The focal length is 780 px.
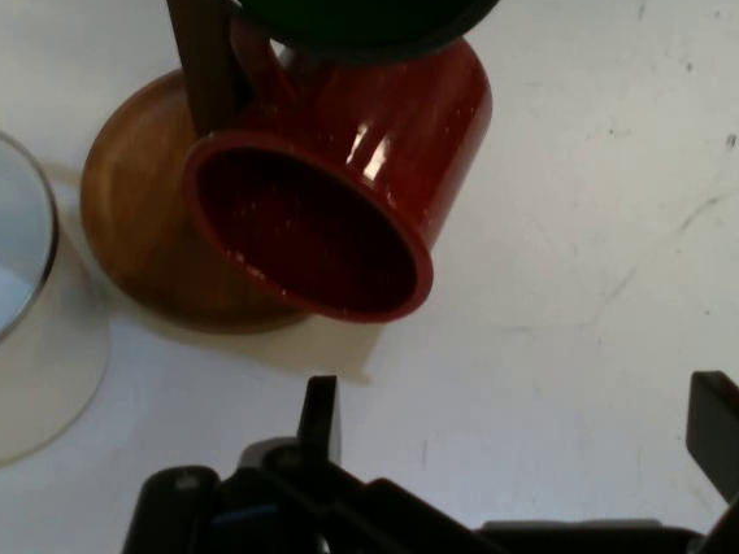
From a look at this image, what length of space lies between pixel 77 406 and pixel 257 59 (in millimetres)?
169

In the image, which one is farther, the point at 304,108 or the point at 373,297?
the point at 373,297

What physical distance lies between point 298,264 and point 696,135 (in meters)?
0.231

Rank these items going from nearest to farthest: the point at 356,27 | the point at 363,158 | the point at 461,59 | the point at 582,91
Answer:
the point at 356,27 < the point at 363,158 < the point at 461,59 < the point at 582,91

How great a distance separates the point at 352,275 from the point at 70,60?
0.215m

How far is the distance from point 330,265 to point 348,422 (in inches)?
2.71

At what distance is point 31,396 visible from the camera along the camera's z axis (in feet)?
0.956

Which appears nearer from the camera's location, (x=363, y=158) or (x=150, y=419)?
(x=363, y=158)

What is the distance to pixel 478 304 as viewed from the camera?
369 millimetres

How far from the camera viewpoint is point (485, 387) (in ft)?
1.151

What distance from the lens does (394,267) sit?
12.11 inches

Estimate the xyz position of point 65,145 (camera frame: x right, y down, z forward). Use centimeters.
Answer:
(-15.4, -6.7, 39.9)

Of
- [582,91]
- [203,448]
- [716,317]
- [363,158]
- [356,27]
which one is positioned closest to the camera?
[356,27]

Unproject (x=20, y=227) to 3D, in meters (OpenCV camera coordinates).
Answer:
(-0.144, -0.020, 0.325)

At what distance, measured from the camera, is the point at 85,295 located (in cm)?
31.2

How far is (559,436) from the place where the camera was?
0.342m

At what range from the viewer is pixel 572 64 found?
0.436 m

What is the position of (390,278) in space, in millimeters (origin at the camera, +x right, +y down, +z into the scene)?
(8, 1, 308)

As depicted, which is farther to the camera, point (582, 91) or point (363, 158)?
point (582, 91)

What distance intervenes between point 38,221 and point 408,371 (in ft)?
0.544

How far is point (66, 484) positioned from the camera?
1.064 ft

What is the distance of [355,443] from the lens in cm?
33.7

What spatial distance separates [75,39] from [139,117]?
72mm
